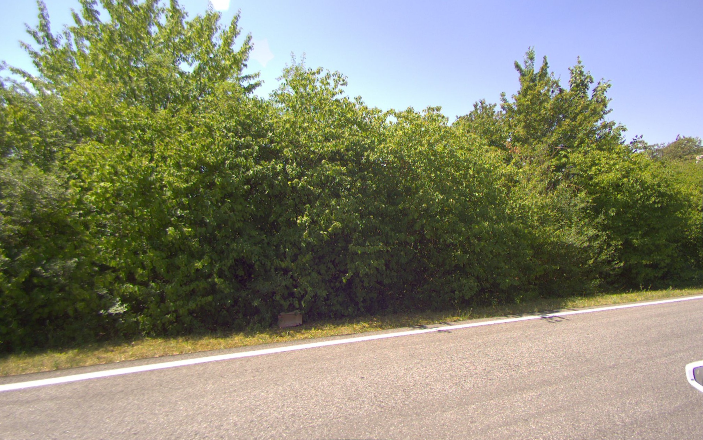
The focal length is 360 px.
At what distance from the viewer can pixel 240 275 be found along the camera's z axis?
7.20 meters

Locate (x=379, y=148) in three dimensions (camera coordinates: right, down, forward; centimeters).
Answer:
(47, -130, 657)

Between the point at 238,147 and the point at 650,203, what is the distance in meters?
12.7

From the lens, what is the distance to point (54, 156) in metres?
6.29

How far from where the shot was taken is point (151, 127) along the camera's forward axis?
618 centimetres

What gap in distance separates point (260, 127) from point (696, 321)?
27.1 ft

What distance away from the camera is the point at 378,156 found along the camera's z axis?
686 centimetres

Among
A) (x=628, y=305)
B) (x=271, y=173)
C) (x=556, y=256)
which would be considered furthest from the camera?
(x=556, y=256)

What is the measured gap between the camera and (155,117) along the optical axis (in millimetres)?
6354

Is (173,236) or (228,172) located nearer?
(173,236)

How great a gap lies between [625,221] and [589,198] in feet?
4.43

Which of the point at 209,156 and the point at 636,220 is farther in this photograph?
the point at 636,220

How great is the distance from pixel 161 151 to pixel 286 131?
2.05m

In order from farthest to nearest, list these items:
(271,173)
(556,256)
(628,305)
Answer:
1. (556,256)
2. (628,305)
3. (271,173)

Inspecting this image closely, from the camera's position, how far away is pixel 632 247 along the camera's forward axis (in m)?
12.0

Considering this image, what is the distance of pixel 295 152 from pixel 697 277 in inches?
606

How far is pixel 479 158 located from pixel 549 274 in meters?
5.72

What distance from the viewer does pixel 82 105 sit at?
5.94 m

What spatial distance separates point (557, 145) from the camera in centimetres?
1339

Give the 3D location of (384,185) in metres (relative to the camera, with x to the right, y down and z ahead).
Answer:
(0.57, -0.68, 6.84)

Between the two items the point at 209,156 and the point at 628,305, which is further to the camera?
the point at 628,305

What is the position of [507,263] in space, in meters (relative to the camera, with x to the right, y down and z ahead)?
(3.69, 0.95, 8.66)

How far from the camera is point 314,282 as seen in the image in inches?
262
